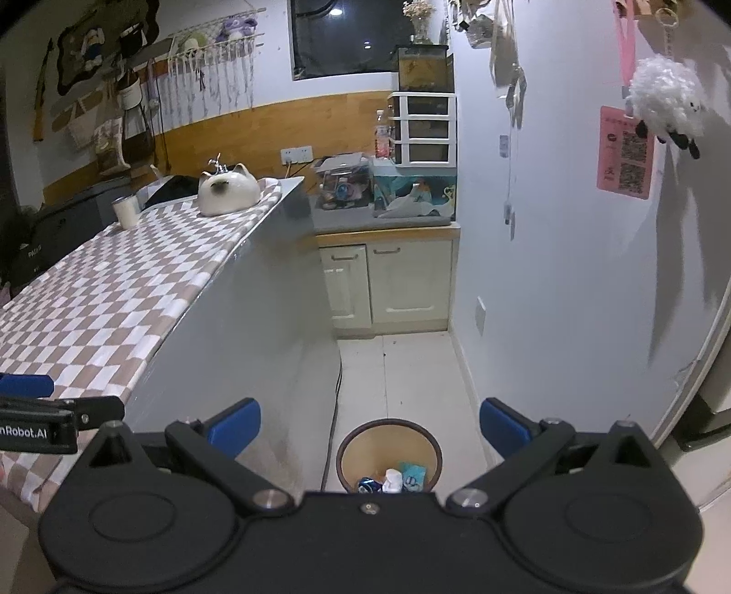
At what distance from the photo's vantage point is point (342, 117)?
152.8 cm

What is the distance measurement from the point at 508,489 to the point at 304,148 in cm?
183.4

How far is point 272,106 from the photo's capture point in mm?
1477

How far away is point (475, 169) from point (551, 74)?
1.803ft

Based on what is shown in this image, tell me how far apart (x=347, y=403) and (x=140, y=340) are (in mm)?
972

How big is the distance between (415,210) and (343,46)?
1.048m

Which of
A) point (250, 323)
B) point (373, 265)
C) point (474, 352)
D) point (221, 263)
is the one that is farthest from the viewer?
point (373, 265)

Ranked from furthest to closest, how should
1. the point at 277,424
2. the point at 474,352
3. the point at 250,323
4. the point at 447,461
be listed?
the point at 474,352 > the point at 447,461 > the point at 277,424 > the point at 250,323

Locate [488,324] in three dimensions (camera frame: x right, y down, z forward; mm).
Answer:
(350, 24, 995)

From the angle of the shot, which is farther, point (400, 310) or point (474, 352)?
point (400, 310)

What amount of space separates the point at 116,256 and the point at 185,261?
1.000ft

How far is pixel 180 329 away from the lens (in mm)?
362

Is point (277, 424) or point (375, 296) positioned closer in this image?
point (277, 424)

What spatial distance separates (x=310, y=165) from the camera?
5.402 ft

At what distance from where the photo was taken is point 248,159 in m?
1.613

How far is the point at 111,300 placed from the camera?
17.21 inches

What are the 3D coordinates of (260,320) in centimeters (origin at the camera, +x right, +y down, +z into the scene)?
(-21.6, 0.7, 63.1)

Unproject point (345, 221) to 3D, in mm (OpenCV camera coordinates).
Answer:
(-111, -373, 1304)

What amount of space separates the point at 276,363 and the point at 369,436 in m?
0.315

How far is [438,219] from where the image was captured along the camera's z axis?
4.218 feet

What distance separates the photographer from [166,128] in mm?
1470

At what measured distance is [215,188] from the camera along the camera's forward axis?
0.755 meters

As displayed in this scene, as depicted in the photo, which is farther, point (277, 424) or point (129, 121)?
point (129, 121)
